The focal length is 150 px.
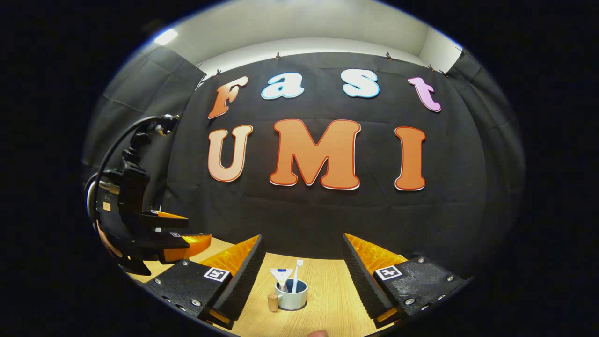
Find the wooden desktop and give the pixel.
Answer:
[328, 289]

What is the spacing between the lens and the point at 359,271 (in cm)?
8.1

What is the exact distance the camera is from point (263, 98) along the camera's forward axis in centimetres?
68.3

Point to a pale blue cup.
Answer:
(292, 296)

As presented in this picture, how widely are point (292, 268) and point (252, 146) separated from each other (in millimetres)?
622

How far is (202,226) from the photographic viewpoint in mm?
690

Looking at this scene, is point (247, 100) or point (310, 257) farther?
point (247, 100)

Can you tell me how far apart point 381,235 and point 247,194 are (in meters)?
0.622

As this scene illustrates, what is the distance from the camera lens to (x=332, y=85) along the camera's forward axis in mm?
607

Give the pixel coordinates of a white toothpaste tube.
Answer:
(282, 277)

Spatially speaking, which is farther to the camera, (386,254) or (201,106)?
(201,106)

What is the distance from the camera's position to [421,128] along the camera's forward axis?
18.84 inches

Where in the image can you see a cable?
[115, 145]

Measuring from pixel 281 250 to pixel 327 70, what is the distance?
3.495 feet

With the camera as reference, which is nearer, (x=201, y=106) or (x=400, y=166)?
(x=400, y=166)

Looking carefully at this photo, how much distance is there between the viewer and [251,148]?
653 mm

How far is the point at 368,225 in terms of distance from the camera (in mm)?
524

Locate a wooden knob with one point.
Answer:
(272,302)

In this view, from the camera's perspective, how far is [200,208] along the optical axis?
69.4 centimetres

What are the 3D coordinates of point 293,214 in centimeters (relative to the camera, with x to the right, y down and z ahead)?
(-3.2, 19.5, 59.2)

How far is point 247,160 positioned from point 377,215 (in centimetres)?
62.2

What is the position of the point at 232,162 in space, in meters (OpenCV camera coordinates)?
(-0.338, -0.056, 0.675)
